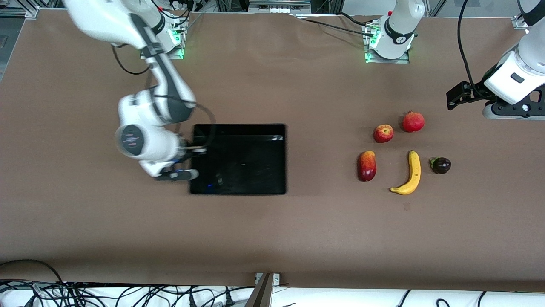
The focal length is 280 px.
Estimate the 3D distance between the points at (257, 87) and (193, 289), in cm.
82.6
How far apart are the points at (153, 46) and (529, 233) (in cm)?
137.8
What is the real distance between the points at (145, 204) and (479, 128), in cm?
137.0
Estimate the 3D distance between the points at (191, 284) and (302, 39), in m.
1.10
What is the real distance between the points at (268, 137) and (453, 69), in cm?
89.8
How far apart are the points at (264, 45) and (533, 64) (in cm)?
99.3
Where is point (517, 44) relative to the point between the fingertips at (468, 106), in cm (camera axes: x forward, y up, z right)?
-20.5, 7.3, -5.6
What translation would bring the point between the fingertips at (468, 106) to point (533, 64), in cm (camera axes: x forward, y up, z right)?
-22.7, 3.2, -5.0
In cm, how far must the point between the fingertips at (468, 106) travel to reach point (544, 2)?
29.9
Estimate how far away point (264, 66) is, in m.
1.23
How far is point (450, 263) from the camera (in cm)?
98.0
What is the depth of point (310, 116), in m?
1.16
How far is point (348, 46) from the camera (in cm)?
127.6
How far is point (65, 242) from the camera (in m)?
1.00
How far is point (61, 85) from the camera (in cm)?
121.4
